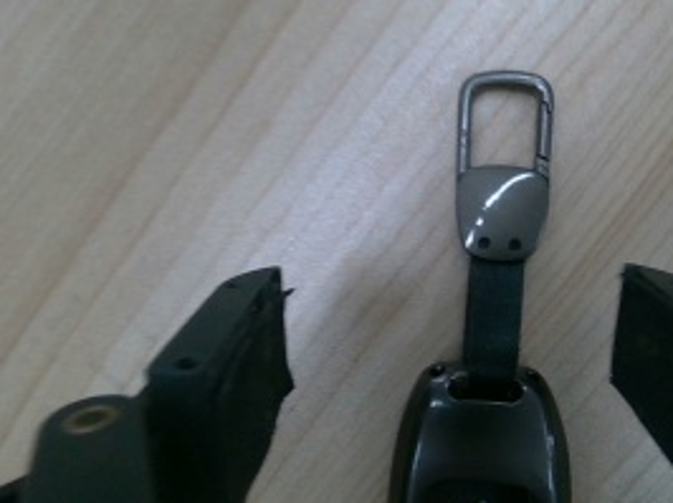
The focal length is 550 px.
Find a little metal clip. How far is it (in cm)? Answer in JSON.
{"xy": [504, 160], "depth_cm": 12.9}
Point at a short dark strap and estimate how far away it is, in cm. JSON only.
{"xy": [492, 317], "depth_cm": 12.4}
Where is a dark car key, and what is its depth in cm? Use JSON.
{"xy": [479, 473], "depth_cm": 12.0}
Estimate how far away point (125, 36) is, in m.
0.134
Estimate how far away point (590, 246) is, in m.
0.129
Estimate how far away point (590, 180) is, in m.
0.128
